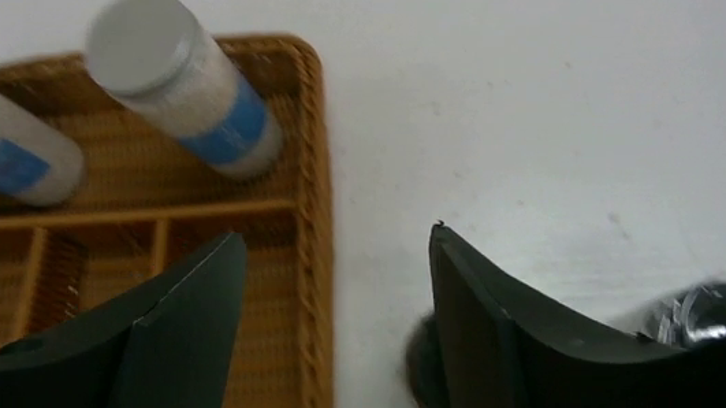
Input: Which way is the dark-topped shaker at pixel x=423, y=370, left or right of the gripper jaws? Reply in plain English.
Output: Right, as far as I can tell.
Input: how far away is the dark-topped shaker at pixel x=423, y=370 from the camera in this shot
Reply in plain English.
Output: It's 0.239 m away.
